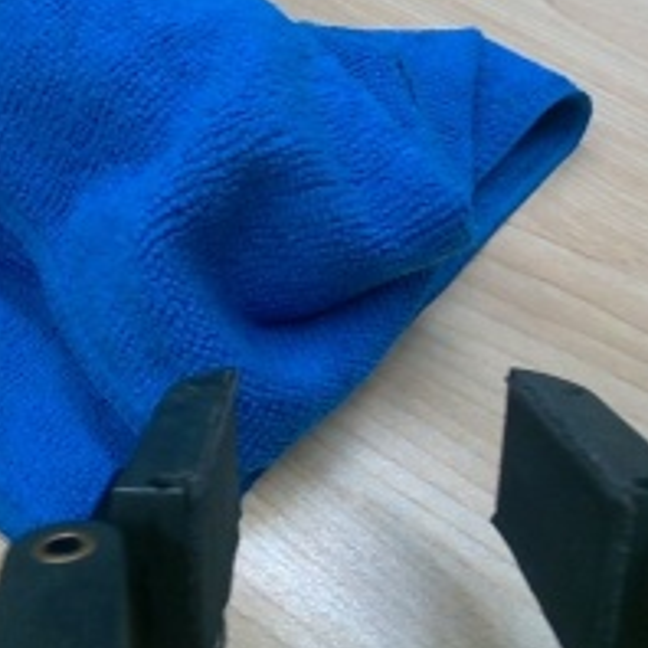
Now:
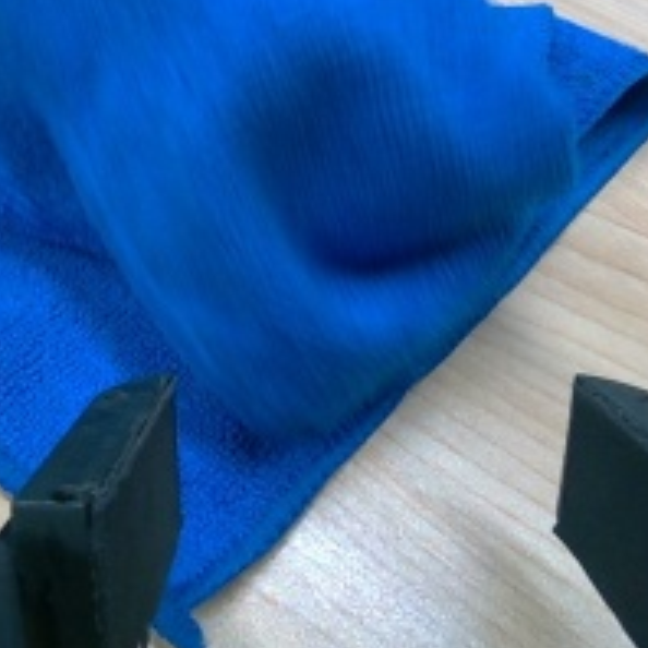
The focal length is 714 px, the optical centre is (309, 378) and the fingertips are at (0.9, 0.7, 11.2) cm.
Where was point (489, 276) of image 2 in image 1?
[405, 306]
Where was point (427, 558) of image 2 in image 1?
[361, 559]
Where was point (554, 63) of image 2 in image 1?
[479, 87]
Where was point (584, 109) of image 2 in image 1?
[503, 132]
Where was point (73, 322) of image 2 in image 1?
[23, 335]
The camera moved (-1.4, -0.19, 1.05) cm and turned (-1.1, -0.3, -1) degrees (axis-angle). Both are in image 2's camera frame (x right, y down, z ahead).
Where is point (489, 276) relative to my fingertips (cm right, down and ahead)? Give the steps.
In image 1: (405, 306)
Lens distortion: small
Without the rotation = (405, 306) rotated by (1.1, 0.3, 1) degrees = (410, 294)
Shift in x = 410 - 489 = -79 px
Pixels from centre = 410 - 309 = 101 px
Depth = (focal length × move right - pixels from centre × move ahead) / shift = (714 × (-1.4) - 101 × 1.05) / (-79) = (-999.6 - 106.05) / (-79) = -1105.65 / (-79) = 14.0 cm
Right of the camera = (x - centre x) × depth / focal length = (489 - 309) × 14.0 / 714 = 3.5 cm
Down from the camera = (y - centre y) × depth / focal length = (276 - 378) × 14.0 / 714 = -2.0 cm
Offset = (right, down, depth) - fingertips = (3.5, -2.0, 14.0) - (0.9, 0.7, 11.2) = (2.6, -2.7, 2.8) cm
Is that point where the fingertips would close? no
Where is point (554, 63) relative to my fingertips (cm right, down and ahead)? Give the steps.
In image 1: (479, 87)
Lens distortion: small
Without the rotation = (479, 87) rotated by (1.1, 0.3, 1) degrees = (490, 74)
Shift in x = 490 - 554 = -64 px
Pixels from centre = 490 - 309 = 181 px
Depth = (focal length × move right - pixels from centre × move ahead) / shift = (714 × (-1.4) - 181 × 1.05) / (-64) = (-999.6 - 190.05) / (-64) = -1189.65 / (-64) = 18.6 cm
Right of the camera = (x - centre x) × depth / focal length = (554 - 309) × 18.6 / 714 = 6.4 cm
Down from the camera = (y - centre y) × depth / focal length = (63 - 378) × 18.6 / 714 = -8.2 cm
Offset = (right, down, depth) - fingertips = (6.4, -8.2, 18.6) - (0.9, 0.7, 11.2) = (5.5, -8.9, 7.4) cm
Is that point where the fingertips would close? no
